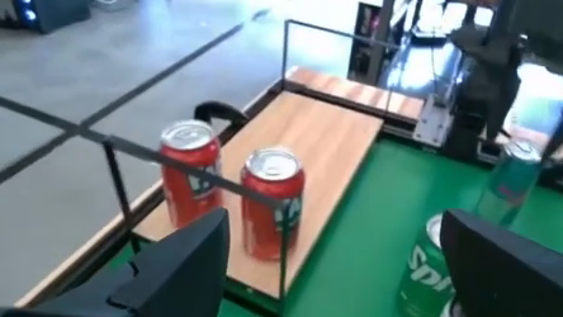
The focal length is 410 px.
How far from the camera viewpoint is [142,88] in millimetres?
2503

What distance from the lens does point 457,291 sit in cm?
9.7

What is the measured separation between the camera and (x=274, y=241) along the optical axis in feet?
1.44

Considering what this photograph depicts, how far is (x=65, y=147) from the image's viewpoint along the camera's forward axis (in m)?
2.06

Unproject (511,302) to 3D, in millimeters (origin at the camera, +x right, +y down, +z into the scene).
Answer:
(44, 27, 75)

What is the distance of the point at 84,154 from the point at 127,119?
345 millimetres

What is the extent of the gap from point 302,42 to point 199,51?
0.90 metres

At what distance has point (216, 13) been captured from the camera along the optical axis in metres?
3.85

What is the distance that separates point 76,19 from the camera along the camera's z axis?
11.167 ft

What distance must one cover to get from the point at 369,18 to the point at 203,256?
2.89 meters

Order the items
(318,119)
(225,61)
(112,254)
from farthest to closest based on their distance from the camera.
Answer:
(225,61) → (318,119) → (112,254)

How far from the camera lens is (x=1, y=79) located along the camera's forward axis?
8.491 feet

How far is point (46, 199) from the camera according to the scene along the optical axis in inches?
69.68

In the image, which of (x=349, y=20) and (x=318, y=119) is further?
(x=349, y=20)

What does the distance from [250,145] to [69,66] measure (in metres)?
2.61

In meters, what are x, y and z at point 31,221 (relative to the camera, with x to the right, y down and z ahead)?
(-0.996, 0.249, 1.666)

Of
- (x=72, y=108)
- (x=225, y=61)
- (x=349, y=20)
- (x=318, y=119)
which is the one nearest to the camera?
(x=318, y=119)

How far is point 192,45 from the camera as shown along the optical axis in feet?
10.51

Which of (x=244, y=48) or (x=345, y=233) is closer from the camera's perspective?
(x=345, y=233)

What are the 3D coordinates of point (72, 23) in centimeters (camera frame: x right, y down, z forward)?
(-169.6, -110.2, 338.5)

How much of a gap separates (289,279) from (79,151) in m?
1.89

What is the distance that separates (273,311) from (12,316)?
452mm

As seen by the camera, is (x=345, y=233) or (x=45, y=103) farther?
(x=45, y=103)
